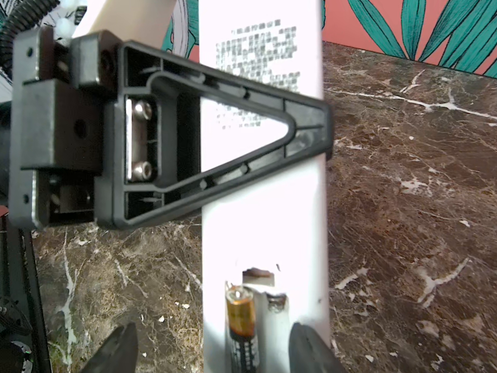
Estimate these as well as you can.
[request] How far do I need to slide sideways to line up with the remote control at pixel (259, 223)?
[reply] 2.0 centimeters right
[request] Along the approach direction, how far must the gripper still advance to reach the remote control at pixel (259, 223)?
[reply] around 2.6 centimeters
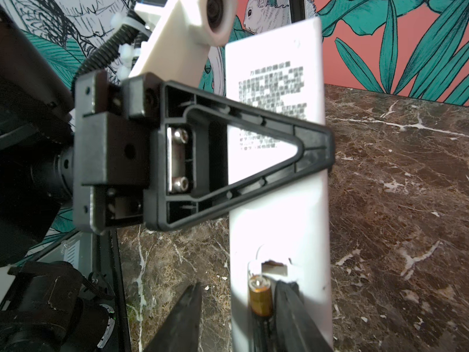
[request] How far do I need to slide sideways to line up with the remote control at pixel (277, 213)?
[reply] 2.0 centimeters right
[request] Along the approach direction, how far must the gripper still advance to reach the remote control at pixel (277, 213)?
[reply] around 1.4 centimeters
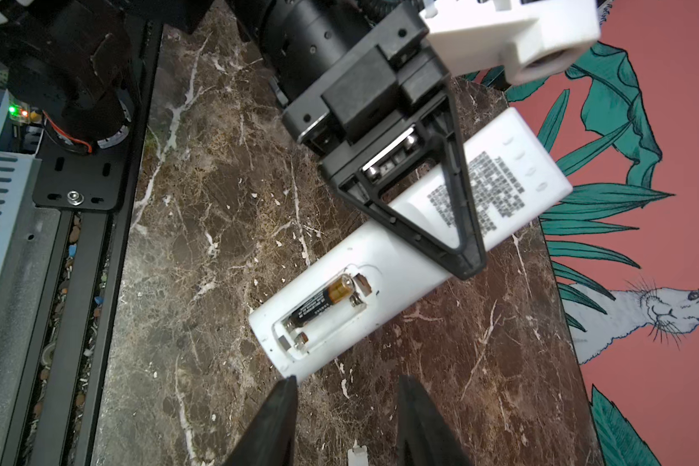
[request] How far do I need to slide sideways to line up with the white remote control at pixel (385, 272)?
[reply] 2.3 centimeters right
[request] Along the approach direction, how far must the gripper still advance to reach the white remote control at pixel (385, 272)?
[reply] around 6.3 centimeters
